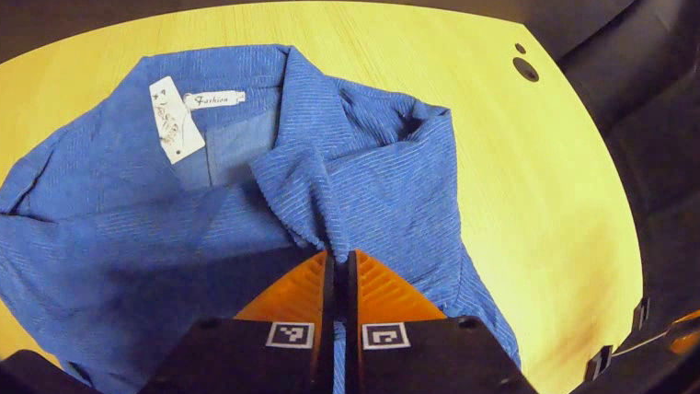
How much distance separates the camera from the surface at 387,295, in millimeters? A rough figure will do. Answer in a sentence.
It's roughly 109mm from the lens.

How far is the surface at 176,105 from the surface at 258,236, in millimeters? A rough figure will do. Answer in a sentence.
The distance is about 138mm.

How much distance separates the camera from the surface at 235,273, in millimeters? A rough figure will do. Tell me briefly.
Roughly 172mm.

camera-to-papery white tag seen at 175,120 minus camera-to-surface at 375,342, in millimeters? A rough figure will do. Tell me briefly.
Estimated 120mm.

